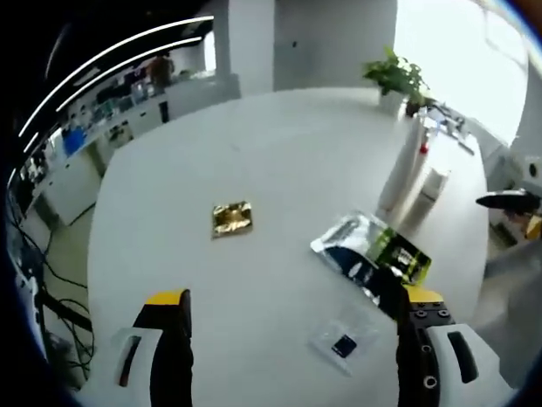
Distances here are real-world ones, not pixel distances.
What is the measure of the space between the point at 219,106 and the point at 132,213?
679mm

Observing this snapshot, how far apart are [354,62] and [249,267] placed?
254.4cm

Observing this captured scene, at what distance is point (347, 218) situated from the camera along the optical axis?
0.867 feet

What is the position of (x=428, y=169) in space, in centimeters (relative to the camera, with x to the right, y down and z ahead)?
(42.4, -9.9, 36.1)

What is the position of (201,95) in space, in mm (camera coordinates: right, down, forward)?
(-434, -649, 925)

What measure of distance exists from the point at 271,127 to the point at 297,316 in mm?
506

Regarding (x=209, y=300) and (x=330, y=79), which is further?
(x=330, y=79)

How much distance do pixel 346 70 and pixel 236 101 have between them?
183.5cm

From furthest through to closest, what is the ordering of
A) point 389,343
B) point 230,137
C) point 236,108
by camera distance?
point 236,108, point 230,137, point 389,343

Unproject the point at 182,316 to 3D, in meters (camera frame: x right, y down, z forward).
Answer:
(-0.045, 0.055, 0.072)

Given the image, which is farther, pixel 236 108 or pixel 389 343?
pixel 236 108

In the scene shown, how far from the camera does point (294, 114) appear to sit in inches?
24.20

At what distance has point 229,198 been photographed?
0.316 metres

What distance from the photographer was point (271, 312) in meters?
0.181

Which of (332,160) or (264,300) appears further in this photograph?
(332,160)

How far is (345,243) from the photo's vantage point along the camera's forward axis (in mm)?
233

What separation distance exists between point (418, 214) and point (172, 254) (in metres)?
0.363

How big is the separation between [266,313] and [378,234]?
18.8 centimetres

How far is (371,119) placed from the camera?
2.012 ft

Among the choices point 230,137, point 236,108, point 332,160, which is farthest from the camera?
point 236,108

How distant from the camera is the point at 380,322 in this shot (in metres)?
0.153

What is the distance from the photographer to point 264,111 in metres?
0.662

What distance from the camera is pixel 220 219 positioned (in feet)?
0.931
